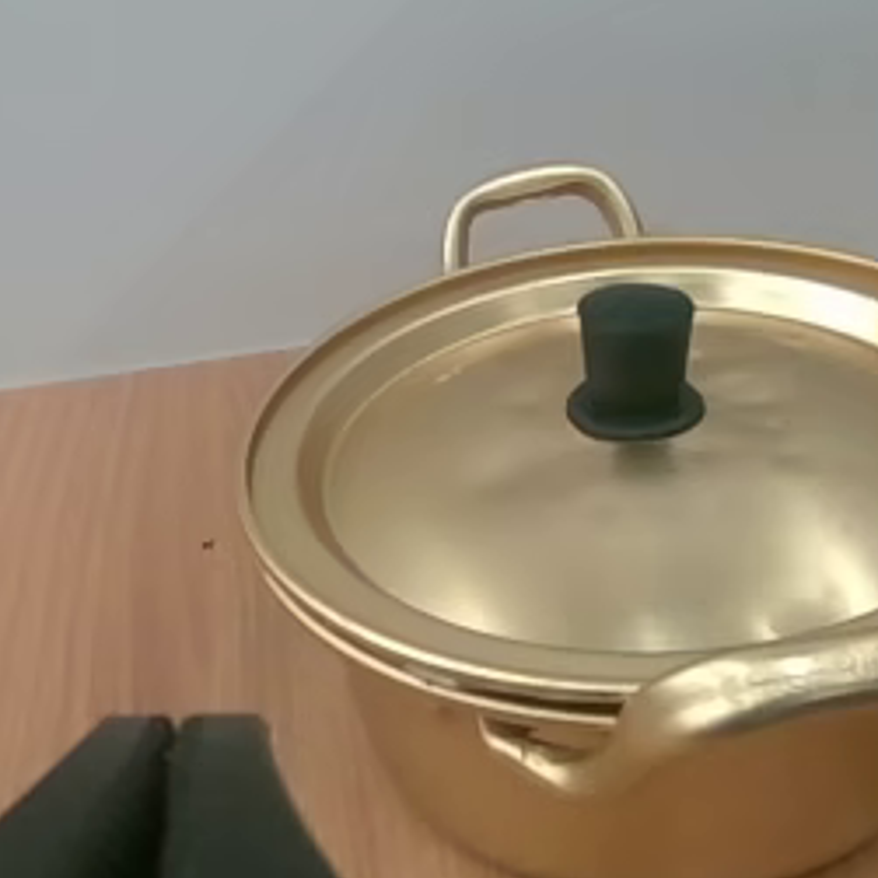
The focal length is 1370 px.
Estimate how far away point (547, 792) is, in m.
0.244
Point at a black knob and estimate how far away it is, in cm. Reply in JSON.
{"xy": [638, 327], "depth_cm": 26.5}
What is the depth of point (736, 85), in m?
0.454
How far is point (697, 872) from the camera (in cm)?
25.6
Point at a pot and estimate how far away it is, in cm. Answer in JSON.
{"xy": [669, 529], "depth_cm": 25.1}
